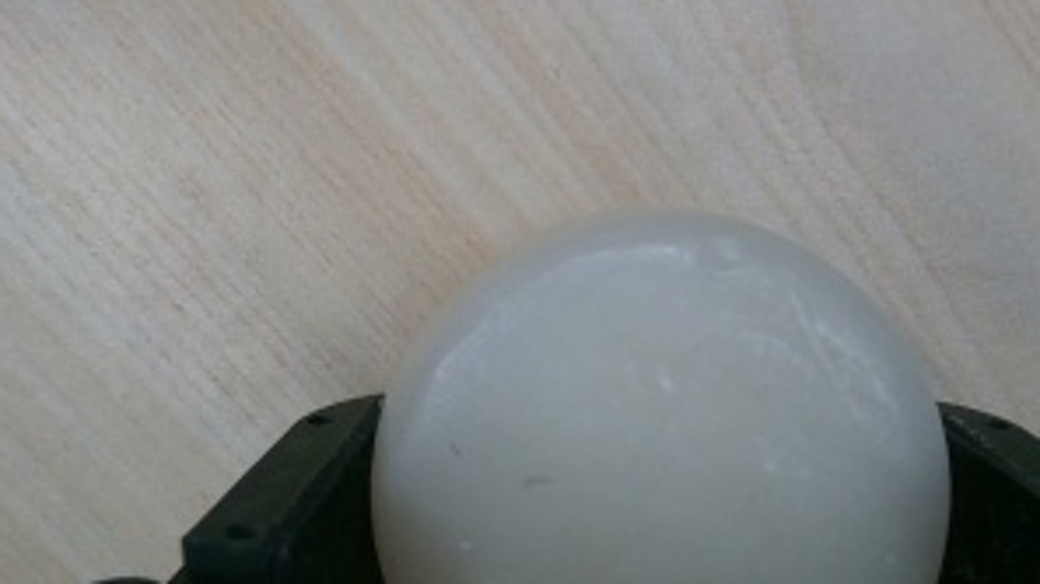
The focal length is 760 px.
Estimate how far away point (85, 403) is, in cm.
11.3
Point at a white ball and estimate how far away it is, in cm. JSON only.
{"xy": [660, 449], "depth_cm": 7.4}
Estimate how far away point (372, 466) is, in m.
0.084
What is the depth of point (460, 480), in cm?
7.7
